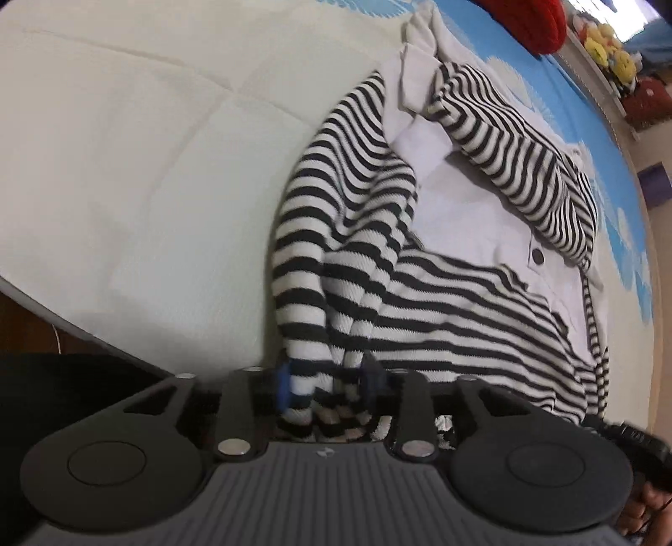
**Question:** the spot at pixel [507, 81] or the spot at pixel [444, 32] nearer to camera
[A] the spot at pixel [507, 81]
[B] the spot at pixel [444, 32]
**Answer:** B

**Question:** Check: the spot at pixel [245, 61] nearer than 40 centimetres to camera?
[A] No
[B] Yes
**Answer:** B

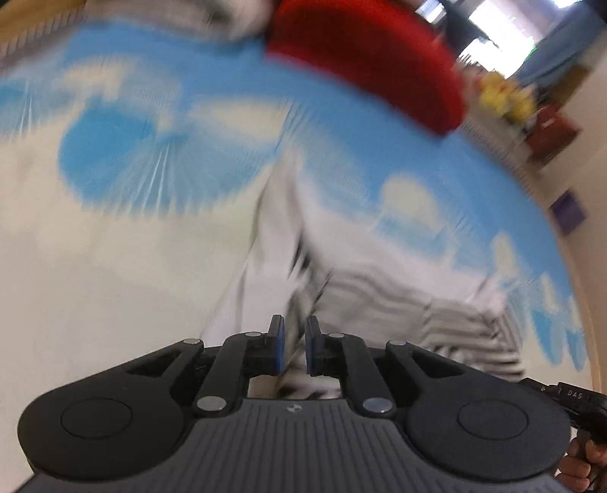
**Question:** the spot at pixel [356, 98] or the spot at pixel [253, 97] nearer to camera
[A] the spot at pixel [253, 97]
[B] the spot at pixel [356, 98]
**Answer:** A

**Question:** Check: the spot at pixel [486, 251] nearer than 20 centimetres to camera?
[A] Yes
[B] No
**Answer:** B

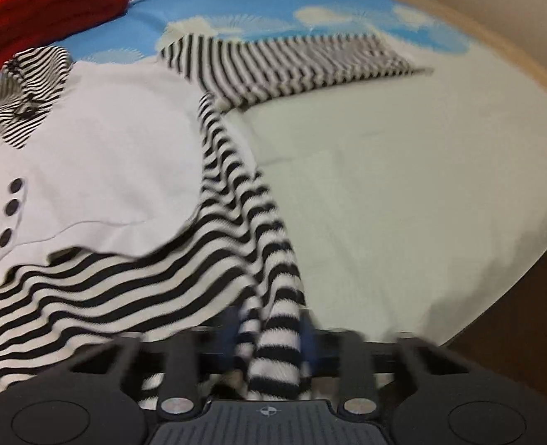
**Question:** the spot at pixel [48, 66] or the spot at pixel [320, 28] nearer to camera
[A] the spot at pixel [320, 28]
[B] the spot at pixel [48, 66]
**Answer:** B

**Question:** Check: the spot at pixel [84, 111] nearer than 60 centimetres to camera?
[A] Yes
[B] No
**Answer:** A

